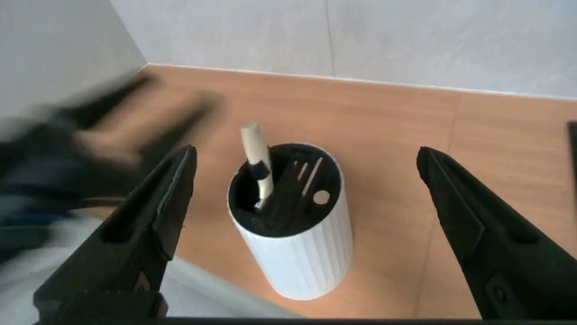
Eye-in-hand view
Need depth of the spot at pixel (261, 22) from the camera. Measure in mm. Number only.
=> 772
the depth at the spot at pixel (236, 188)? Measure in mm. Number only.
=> 392
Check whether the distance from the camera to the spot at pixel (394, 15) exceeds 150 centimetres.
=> nope
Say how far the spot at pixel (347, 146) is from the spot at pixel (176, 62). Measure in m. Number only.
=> 0.725
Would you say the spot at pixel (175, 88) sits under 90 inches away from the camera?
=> yep
